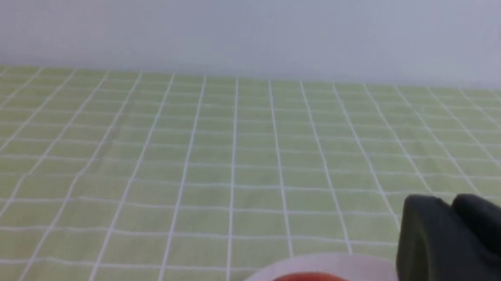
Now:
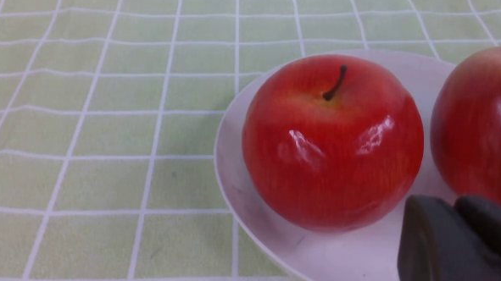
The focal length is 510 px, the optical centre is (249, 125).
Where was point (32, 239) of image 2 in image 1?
out of view
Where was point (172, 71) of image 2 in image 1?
[168, 263]
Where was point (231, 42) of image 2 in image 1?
[225, 235]
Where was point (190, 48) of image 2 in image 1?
[186, 240]
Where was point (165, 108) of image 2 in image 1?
out of view
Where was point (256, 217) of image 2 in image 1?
out of view
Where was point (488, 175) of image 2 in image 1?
out of view
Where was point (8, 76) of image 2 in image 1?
[13, 263]
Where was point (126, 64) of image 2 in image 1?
[126, 255]
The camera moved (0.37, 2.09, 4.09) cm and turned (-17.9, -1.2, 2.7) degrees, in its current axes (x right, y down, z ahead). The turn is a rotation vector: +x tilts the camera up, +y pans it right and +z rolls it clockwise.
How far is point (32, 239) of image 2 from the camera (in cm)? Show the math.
Same point in image 1: out of view, so can't triangulate
Depth: about 25.5 cm
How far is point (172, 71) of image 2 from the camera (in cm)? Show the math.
Same point in image 1: (168, 263)
Lens distortion: small
Without the rotation = (168, 263) rotated by (17.9, 1.2, -2.7) degrees = (184, 104)
Disparity in y = 104 - 71 = 33 px
Pixels from centre = 104 - 125 = -21 px
Depth = (focal length * move down - pixels from centre * move ahead) / disparity = (510 * 2.09 - (-21) * 4.09) / 33 = (1065.9 - (-85.89)) / 33 = 1151.79 / 33 = 34.9 cm
